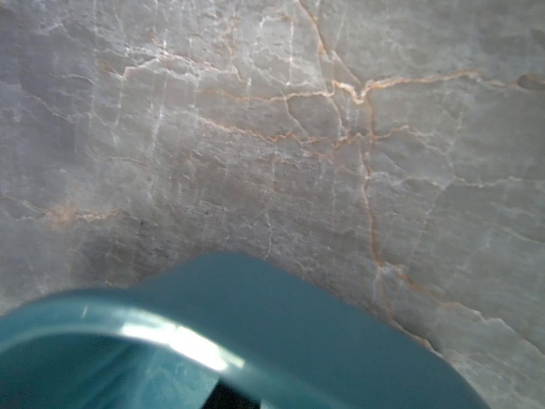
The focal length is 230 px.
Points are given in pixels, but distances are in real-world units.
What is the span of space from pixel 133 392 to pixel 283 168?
126 millimetres

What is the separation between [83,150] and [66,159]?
0.035 ft

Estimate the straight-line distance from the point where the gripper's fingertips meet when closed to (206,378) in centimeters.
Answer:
4.4

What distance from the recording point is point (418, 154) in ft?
0.289

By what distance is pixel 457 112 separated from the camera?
3.33 inches

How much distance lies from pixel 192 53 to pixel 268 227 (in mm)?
78

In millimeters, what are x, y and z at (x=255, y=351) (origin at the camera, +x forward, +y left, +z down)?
(54, 4, 32)

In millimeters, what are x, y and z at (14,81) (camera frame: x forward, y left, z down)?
(115, 129, -57)

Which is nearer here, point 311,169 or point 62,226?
point 311,169

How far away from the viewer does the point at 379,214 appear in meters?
0.093

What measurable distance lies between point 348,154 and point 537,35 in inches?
2.90

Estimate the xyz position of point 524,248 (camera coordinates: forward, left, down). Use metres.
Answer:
(0.086, -0.095, 0.016)

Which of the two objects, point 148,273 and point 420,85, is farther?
point 148,273

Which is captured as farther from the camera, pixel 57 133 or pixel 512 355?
pixel 57 133

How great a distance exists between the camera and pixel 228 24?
95mm

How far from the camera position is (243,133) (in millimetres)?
98

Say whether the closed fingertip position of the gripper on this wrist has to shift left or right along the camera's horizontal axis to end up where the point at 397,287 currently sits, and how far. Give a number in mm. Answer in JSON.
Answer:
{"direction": "right", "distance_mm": 50}

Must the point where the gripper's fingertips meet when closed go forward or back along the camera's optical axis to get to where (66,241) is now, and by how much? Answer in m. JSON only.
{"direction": "forward", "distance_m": 0.023}

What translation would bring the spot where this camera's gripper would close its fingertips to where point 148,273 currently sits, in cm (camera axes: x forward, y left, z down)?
(1.7, 6.2, -1.8)

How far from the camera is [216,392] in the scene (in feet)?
0.220

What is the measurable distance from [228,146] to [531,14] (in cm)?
11.9

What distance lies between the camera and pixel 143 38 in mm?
101

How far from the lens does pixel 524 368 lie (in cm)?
9.0

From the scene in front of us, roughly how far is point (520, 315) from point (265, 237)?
10.3 cm

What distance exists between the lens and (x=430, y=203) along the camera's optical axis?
0.293 feet
